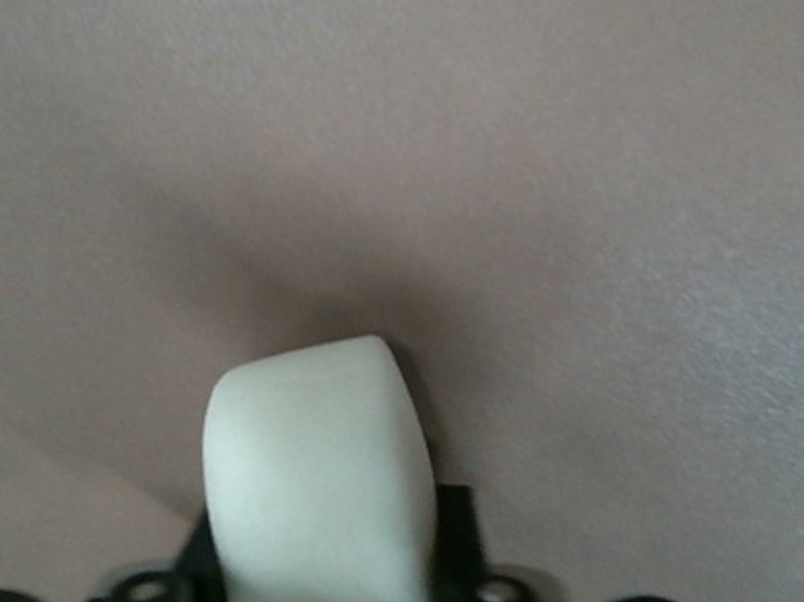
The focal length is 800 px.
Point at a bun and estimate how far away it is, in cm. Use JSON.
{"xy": [320, 522], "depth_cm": 12.5}
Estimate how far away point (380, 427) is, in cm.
13.1
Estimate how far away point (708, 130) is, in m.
0.147
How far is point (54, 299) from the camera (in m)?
0.154
